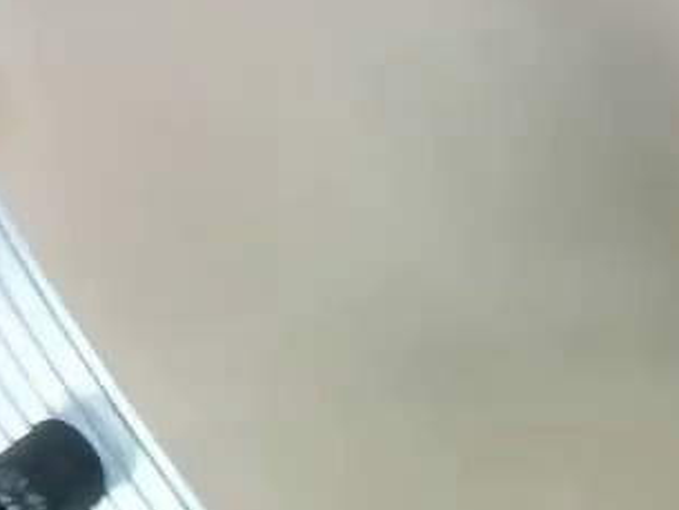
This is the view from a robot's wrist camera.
Weighing the spot at pixel x=30, y=381 against the spot at pixel x=433, y=408 for camera distance, the nearer is the spot at pixel x=433, y=408.
The spot at pixel x=1, y=488 sits 0.517 metres from the camera.
As the crow flies, the spot at pixel x=197, y=108 to the spot at pixel x=519, y=145 is 0.137 metres.
The spot at pixel x=70, y=395 and the spot at pixel x=197, y=108 differ in depth, and the closer of them is the spot at pixel x=197, y=108.
